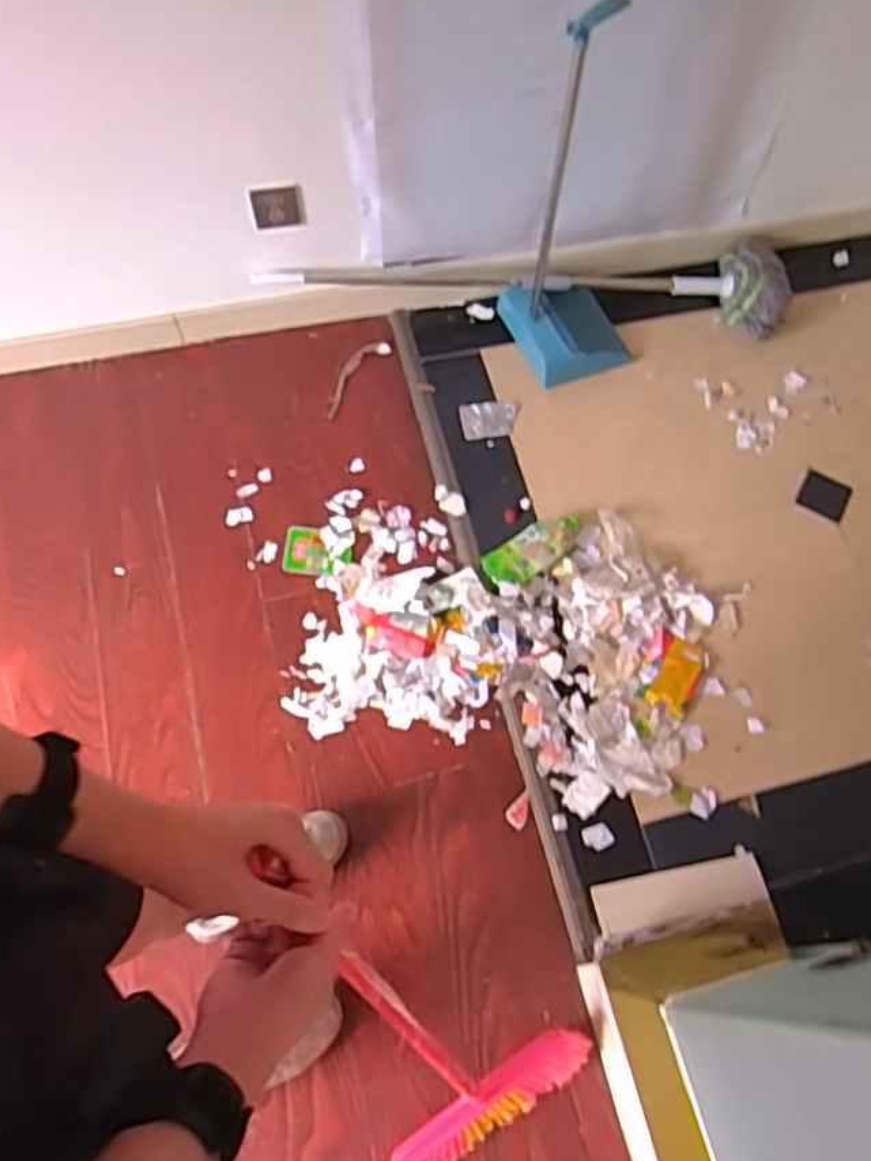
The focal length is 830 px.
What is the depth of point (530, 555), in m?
1.553
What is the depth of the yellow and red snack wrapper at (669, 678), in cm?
149.0
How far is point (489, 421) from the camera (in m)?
1.699
